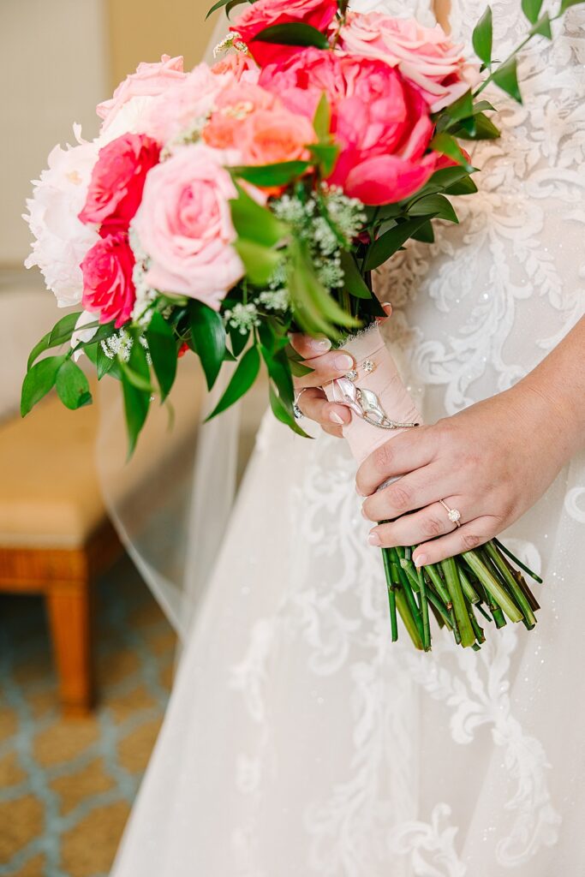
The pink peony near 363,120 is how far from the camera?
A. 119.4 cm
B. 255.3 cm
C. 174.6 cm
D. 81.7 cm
D
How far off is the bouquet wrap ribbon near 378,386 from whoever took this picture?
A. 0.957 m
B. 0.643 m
A
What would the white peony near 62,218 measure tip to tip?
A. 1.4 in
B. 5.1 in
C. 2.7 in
B
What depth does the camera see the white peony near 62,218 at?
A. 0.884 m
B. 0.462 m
A
